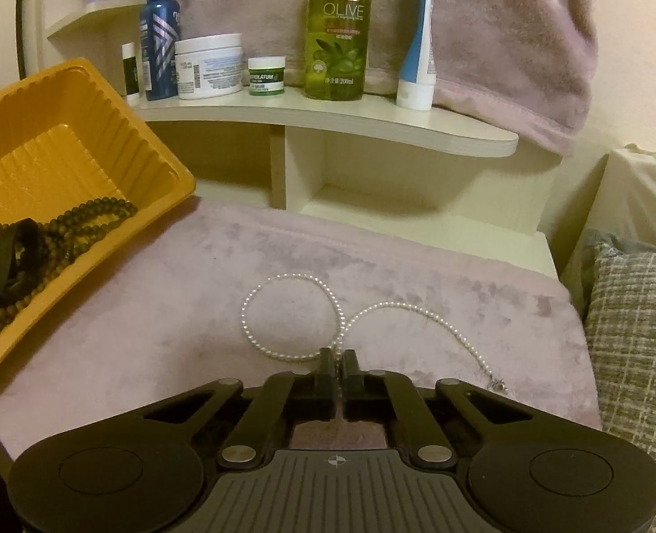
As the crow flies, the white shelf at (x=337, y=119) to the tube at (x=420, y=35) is 89 mm.
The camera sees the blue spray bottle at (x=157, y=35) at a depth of 231 mm.
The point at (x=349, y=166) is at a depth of 319 mm.
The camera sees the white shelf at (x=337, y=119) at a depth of 208 mm.
